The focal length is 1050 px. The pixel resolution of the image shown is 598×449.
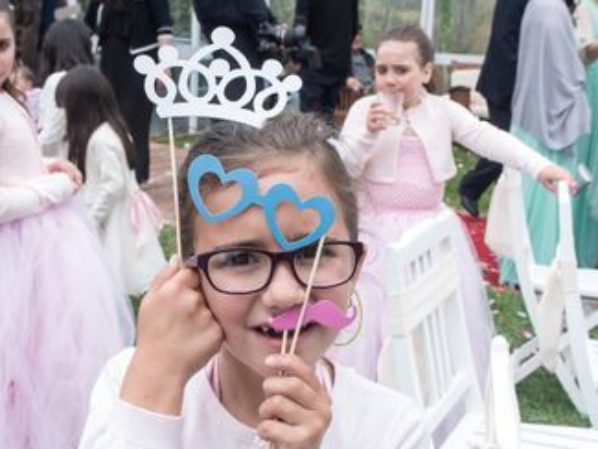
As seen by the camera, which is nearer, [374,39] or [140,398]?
[140,398]

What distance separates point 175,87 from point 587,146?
501 centimetres

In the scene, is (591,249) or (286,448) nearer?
(286,448)

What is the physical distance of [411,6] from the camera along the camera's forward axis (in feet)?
40.4

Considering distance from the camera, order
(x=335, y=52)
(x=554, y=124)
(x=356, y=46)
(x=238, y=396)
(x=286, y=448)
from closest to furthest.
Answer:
(x=286, y=448), (x=238, y=396), (x=554, y=124), (x=335, y=52), (x=356, y=46)

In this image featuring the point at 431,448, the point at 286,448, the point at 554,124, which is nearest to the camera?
the point at 286,448

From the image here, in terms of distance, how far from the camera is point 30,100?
211 inches

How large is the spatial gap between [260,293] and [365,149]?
2384mm

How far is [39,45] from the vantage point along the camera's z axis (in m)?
7.65

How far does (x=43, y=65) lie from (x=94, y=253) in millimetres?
2408

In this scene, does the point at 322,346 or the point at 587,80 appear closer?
the point at 322,346

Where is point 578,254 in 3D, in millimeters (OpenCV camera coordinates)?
(1589, 175, 5978)

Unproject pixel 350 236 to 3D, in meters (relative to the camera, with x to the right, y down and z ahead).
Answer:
(0.07, 0.02, 1.33)

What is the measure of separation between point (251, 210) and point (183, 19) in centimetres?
1021

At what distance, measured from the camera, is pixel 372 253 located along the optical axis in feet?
11.3

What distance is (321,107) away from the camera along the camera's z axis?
8.25 metres

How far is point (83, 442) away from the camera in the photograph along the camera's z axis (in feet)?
4.28

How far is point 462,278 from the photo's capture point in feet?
11.9

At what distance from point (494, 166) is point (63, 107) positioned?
3764mm

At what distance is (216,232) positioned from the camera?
1163 mm

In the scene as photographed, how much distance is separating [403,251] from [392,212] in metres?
1.15

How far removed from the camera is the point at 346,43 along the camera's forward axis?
26.4 feet

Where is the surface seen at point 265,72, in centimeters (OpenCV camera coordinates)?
(-4, -18, 130)
